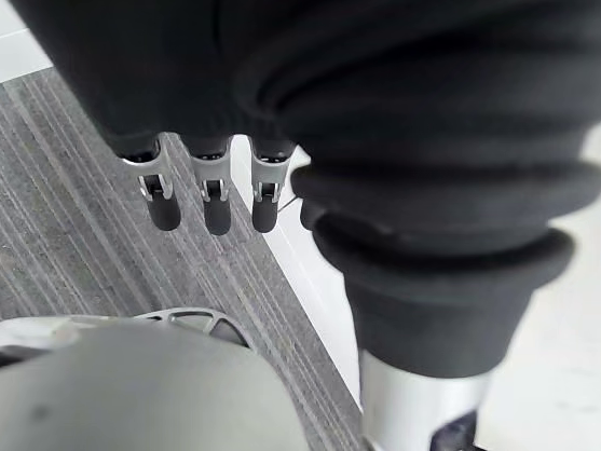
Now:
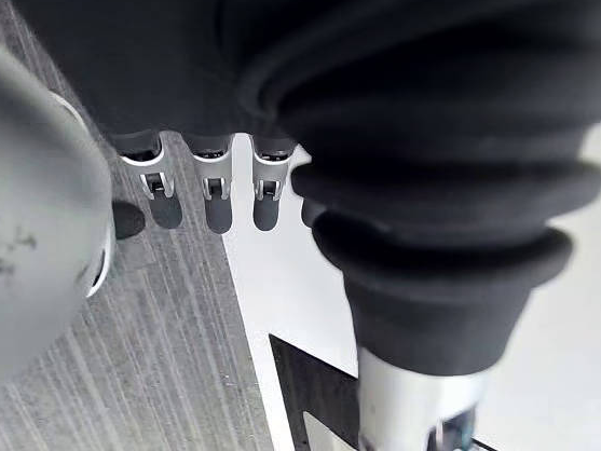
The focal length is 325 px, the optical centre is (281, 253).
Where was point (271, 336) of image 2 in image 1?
hidden
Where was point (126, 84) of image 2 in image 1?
on the gripper
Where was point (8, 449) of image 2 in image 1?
out of view
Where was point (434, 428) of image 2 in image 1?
moved
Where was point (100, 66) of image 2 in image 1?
on the gripper
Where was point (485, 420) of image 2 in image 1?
out of view
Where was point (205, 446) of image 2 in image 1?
out of view
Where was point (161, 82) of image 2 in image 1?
on the gripper
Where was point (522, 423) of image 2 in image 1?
out of view
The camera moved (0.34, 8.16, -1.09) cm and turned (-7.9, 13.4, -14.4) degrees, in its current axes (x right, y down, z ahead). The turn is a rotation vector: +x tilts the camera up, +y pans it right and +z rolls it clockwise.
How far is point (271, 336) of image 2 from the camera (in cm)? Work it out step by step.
Match in image 1: hidden, so can't triangulate
Depth by eye ≈ 73.3 cm
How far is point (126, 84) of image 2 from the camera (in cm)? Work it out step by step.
Match in image 1: it moves with the camera, so can't triangulate
Depth by eye ≈ 6.9 cm
